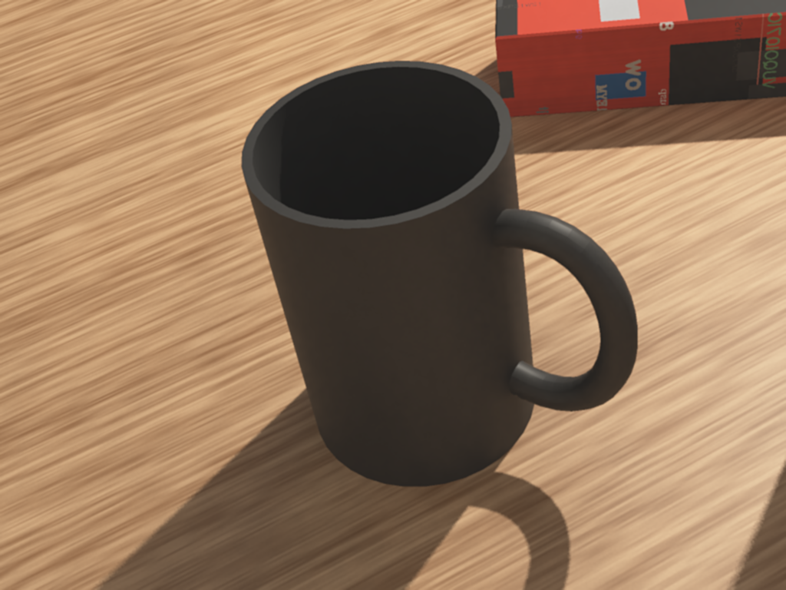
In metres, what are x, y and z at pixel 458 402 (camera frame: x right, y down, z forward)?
(0.018, 0.030, 0.325)

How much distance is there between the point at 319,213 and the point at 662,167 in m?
0.15

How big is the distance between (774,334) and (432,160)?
124 mm

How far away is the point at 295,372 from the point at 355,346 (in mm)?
84

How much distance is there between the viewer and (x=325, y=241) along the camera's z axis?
0.928ft

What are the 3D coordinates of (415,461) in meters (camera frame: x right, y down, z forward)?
(0.007, 0.048, 0.339)

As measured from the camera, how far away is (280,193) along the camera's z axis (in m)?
0.33

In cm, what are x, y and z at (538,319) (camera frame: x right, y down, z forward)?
(4.9, 0.8, 39.0)

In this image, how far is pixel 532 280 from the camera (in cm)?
40.4

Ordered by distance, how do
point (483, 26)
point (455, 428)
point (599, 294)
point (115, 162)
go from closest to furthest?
point (599, 294), point (455, 428), point (115, 162), point (483, 26)

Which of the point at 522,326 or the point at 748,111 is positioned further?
the point at 748,111

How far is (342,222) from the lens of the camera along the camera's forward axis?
0.28m

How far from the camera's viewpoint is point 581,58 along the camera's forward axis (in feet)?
1.48

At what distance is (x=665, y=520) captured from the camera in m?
0.33

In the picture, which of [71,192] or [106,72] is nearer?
[71,192]

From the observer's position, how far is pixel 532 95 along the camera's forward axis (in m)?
0.46

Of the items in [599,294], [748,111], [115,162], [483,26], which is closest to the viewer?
[599,294]

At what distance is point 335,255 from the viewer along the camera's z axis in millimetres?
285

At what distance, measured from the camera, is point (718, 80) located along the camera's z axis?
45.3cm

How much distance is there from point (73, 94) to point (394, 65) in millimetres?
256

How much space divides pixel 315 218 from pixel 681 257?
16.8cm

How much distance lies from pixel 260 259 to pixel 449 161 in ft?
0.38
